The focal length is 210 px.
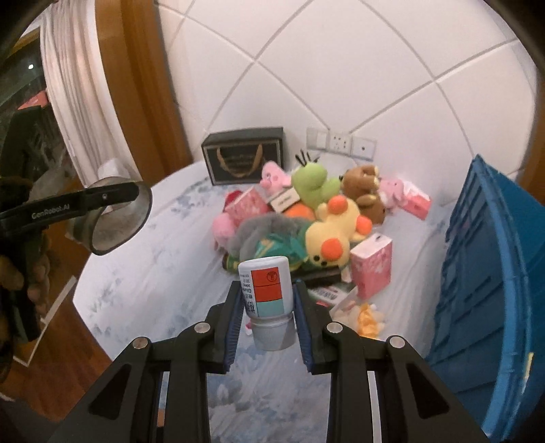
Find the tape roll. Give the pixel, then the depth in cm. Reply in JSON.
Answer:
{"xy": [116, 218], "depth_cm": 19.0}

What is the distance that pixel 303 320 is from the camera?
88 mm

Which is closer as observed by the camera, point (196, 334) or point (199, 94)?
point (196, 334)

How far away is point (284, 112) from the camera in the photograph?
603mm

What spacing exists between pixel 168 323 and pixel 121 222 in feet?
0.791

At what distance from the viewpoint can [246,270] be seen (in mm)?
105

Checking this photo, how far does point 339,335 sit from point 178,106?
0.937 metres

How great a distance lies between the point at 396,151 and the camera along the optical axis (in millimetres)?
548

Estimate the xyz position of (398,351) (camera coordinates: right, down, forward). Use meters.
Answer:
(0.046, 0.046, 0.058)

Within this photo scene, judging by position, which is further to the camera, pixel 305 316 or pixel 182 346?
pixel 305 316

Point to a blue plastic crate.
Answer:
[494, 273]

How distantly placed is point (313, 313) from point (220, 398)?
1.056ft

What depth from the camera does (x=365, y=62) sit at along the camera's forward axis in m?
0.417

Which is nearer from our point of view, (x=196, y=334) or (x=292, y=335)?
(x=196, y=334)

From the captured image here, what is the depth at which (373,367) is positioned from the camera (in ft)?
0.204

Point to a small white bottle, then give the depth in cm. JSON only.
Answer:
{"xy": [267, 290], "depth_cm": 10.2}

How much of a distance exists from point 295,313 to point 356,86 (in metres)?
0.625

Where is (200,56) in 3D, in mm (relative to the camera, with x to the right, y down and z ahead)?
(-264, -615, 540)

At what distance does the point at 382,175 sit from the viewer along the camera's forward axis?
24.18 inches

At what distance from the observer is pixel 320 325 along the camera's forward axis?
8.1 cm
